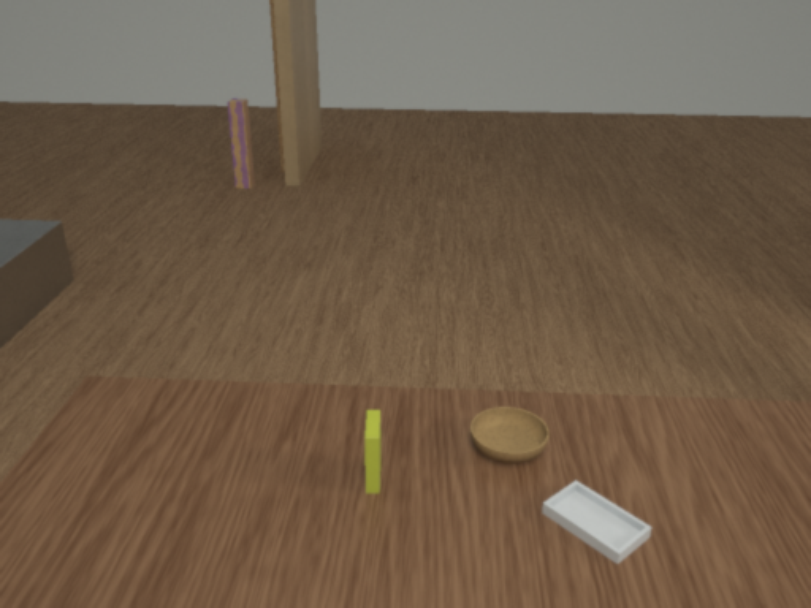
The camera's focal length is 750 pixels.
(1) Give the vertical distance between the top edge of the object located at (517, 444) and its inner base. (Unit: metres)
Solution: About 0.017 meters
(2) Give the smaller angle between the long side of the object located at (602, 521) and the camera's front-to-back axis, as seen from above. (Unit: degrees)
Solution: About 41 deg
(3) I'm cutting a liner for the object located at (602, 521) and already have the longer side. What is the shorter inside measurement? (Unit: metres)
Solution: About 0.040 meters
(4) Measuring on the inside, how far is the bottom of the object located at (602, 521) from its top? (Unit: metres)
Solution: About 0.008 meters
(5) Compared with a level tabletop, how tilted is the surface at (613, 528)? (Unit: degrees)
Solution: About 0 deg
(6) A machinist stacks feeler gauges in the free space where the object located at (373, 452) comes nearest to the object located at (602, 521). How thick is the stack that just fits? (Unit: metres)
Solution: About 0.148 meters
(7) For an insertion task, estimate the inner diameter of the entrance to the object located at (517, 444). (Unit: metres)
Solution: About 0.074 meters
